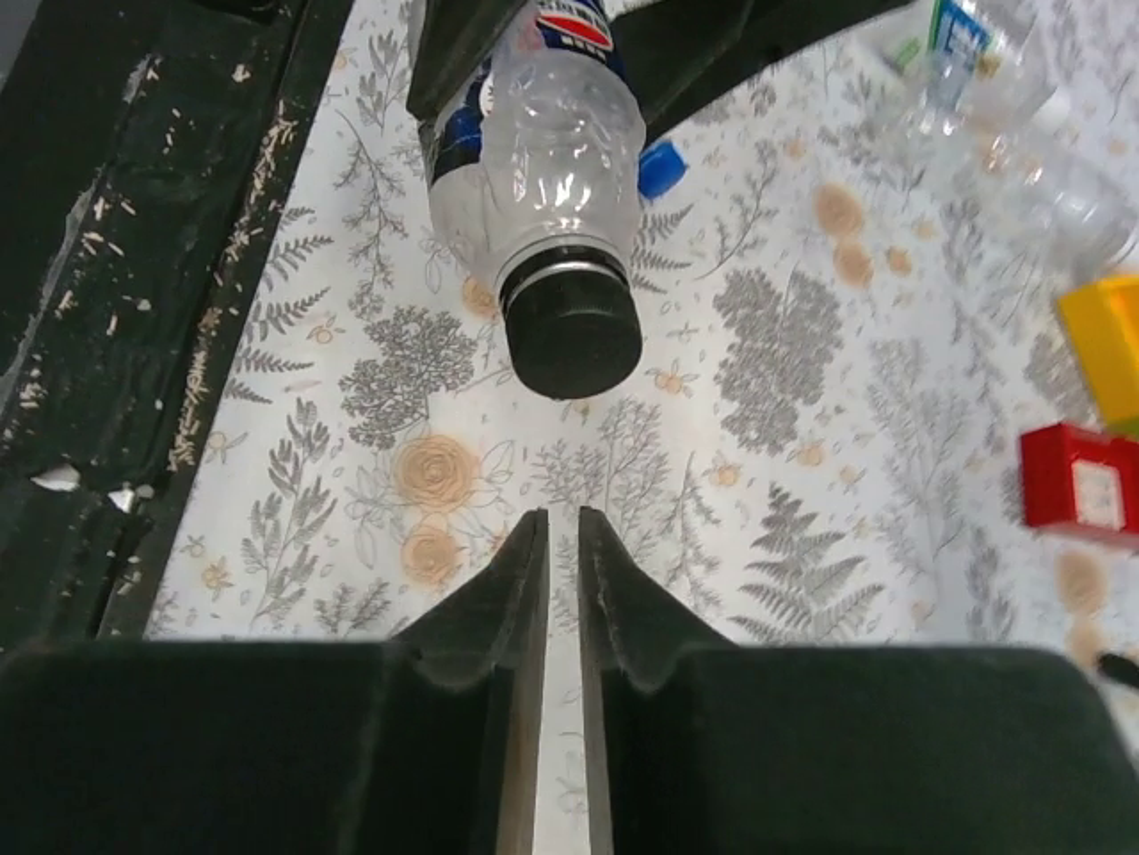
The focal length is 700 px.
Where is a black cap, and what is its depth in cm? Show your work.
Position in the image: (566, 301)
Edge pixels: (553, 247), (588, 396)
Size in the image = sqrt((588 - 553)^2 + (396 - 247)^2) = 153 px
Physical size ≈ 3.4 cm
Distance = focal length * physical size / size in the image = 700 * 3.4 / 153 = 15.6 cm
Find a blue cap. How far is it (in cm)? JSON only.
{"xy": [662, 164], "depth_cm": 39.0}
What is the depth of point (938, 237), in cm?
49.2
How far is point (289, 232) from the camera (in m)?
0.369
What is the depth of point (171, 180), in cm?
36.4
